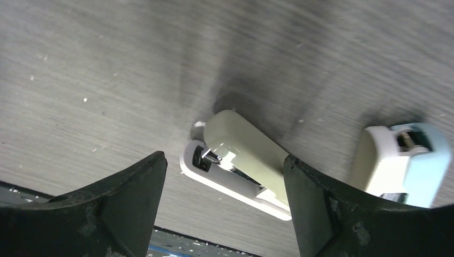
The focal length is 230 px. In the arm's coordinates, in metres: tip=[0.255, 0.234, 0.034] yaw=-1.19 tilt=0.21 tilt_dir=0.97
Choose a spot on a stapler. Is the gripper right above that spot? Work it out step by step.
Stapler: pixel (402, 158)
Going straight down, the gripper lands at: (227, 132)
Gap right in the picture ≈ 0.102 m
Gap up in the picture ≈ 0.014 m, after correcting for the viewing angle (in raw pixels, the point is below the landing spot)
Picture right, in the arm's axes = (cos(yaw), sin(yaw)) = (cos(-1.19), sin(-1.19)) = (0.372, -0.928)
Picture up, in the arm's axes = (-sin(yaw), cos(yaw)) = (0.928, 0.372)
Move = gap right * picture right + gap up * picture up = 0.102 * (0.372, -0.928) + 0.014 * (0.928, 0.372) = (0.051, -0.089) m
New position = tip + move = (0.255, 0.234) + (0.051, -0.089) = (0.306, 0.145) m
Length of the move = sqrt(0.051^2 + (-0.089)^2) = 0.103 m
Lined up (within 0.02 m)? 0.103 >= 0.02, so no
